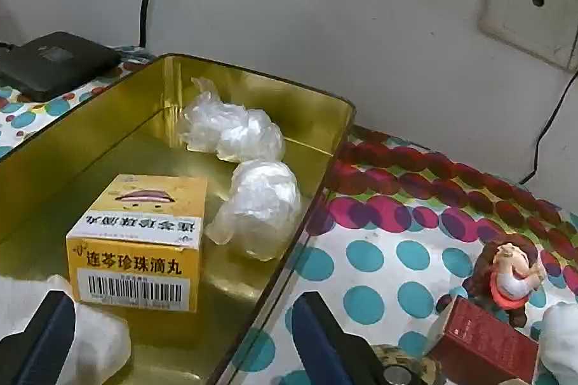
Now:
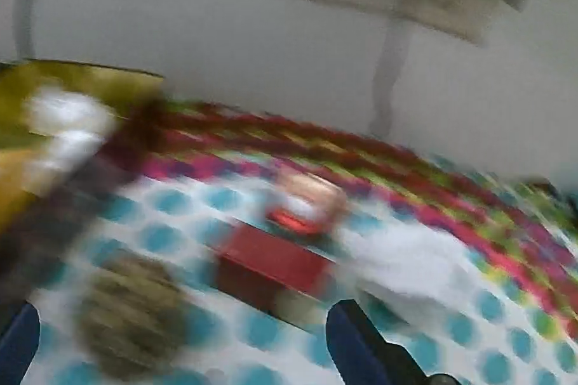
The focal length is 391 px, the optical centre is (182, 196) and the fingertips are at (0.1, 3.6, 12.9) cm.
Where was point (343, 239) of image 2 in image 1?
[533, 315]
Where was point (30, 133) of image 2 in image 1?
[180, 149]
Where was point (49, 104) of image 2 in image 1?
[207, 116]
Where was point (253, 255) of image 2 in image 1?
[473, 336]
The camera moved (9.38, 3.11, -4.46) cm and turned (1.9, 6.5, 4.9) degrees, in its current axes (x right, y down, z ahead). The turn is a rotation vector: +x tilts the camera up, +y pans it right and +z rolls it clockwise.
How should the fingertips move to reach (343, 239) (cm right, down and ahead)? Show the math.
Same point in image 1: (533, 315)
Lens distortion: too large to triangulate
Depth by eye ≈ 23.7 cm
Right of the camera ≈ 10.5 cm
Down from the camera ≈ 2.8 cm
From the fingertips = (right, down, depth) − fingertips = (10.5, 2.8, 23.7) − (0.1, 3.6, 12.9) = (10.4, -0.8, 10.8) cm
Between the fingers? no
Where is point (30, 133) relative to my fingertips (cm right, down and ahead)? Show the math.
Same point in image 1: (180, 149)
Lens distortion: too large to triangulate
Depth by eye ≈ 33.1 cm
Right of the camera ≈ -13.6 cm
Down from the camera ≈ -5.7 cm
From the fingertips = (right, down, depth) − fingertips = (-13.6, -5.7, 33.1) − (0.1, 3.6, 12.9) = (-13.7, -9.3, 20.2) cm
Between the fingers? no
